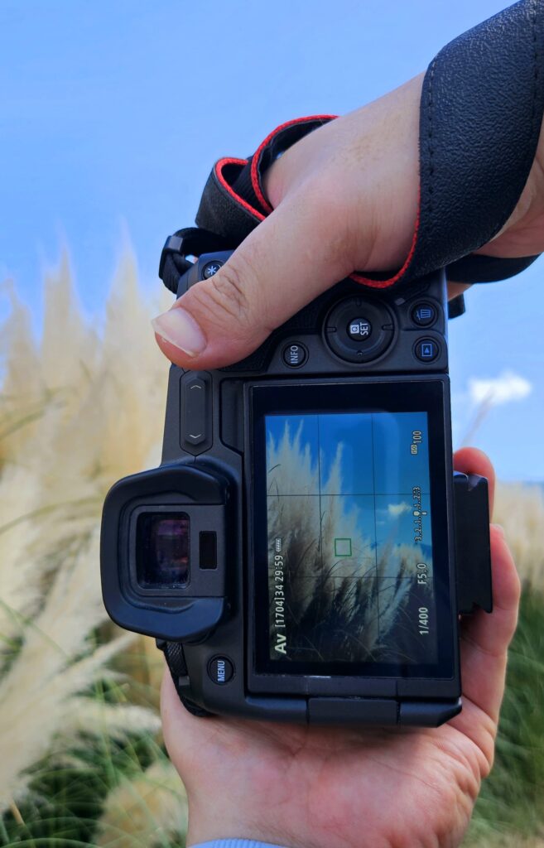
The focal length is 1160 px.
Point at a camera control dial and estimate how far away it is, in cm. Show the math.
Position in the image: (359, 329)
Edge pixels: (324, 332), (394, 326)
Size in the image = √((394 - 324)² + (332 - 326)²) = 70 px
Physical size ≈ 1.8 cm
Distance from the camera = focal length × physical size / size in the image = 1160 × 1.8 / 70 = 29.8 cm
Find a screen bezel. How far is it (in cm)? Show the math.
Position in the image: (439, 503)
Edge pixels: (345, 679), (360, 379)
Size in the image = √((360 - 345)² + (679 - 379)²) = 300 px
Physical size ≈ 7.6 cm
Distance from the camera = focal length × physical size / size in the image = 1160 × 7.6 / 300 = 29.4 cm
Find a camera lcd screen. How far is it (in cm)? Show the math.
Position in the image: (349, 539)
Edge pixels: (336, 387), (354, 664)
Size in the image = √((354 - 336)² + (664 - 387)²) = 278 px
Physical size ≈ 7.0 cm
Distance from the camera = focal length × physical size / size in the image = 1160 × 7.0 / 278 = 29.2 cm
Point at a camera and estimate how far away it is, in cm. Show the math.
Position in the image: (307, 522)
Edge pixels: (270, 718), (355, 284)
Size in the image = √((355 - 270)² + (718 - 284)²) = 442 px
Physical size ≈ 11.2 cm
Distance from the camera = focal length × physical size / size in the image = 1160 × 11.2 / 442 = 29.4 cm
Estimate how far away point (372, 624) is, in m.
0.29
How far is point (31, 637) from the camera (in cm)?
35.3
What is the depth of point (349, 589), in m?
0.29
